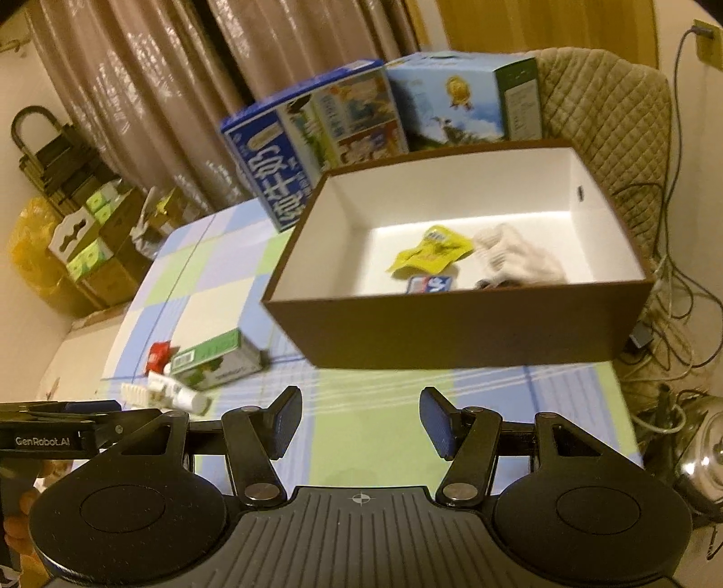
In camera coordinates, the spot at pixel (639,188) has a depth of 54.1 cm.
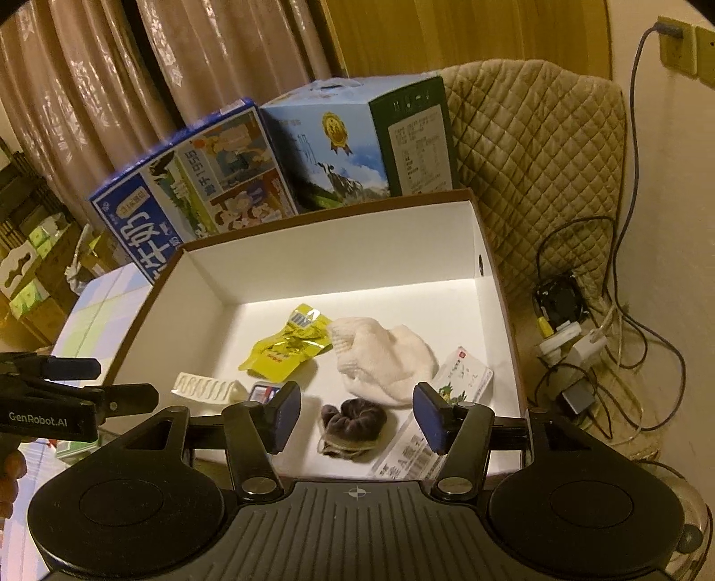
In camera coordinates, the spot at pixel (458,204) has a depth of 29.7 cm.
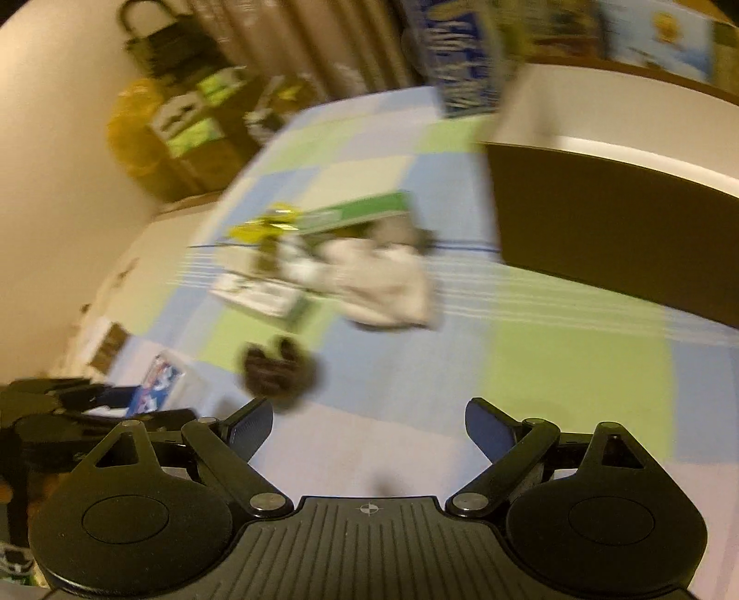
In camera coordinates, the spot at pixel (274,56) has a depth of 140.4 cm.
